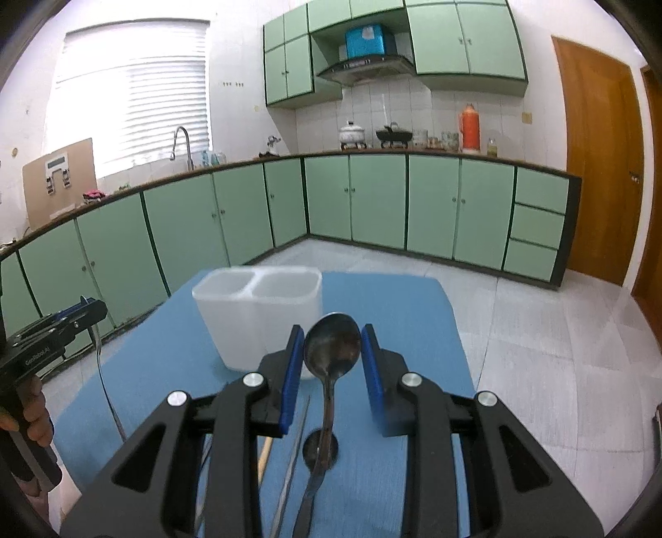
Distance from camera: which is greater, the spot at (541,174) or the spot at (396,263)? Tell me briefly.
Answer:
The spot at (396,263).
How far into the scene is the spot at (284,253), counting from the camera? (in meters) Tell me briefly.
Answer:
Somewhere near 2.05 metres.
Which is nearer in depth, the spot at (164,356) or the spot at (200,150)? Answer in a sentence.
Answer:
The spot at (164,356) is closer to the camera.
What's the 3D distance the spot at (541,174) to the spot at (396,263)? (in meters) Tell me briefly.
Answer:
Approximately 1.16 metres.
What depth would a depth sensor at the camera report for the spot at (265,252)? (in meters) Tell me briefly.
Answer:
Maybe 1.93 metres.
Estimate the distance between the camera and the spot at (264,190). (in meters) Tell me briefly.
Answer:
Somewhere near 1.79 metres.
